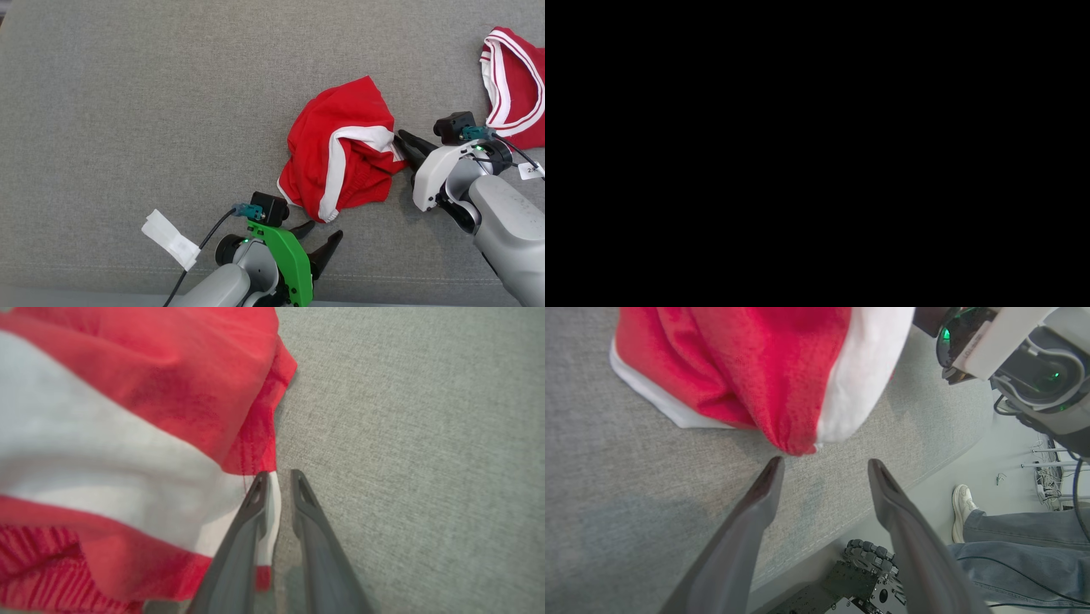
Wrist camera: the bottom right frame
Input: Distance of the white shoe seen at [962, 507] from camera < 400 millimeters? Reply YES or NO.
Output: NO
Input: Can you estimate how far the white shoe seen at [962, 507] is from the point at [880, 567]?
Output: approximately 691 millimeters
Input: Would you say the point at [880, 567] or the point at [963, 443] is farther from the camera?
Output: the point at [880, 567]
Input: Camera-to-point at [831, 347] range?
Output: approximately 65 millimeters
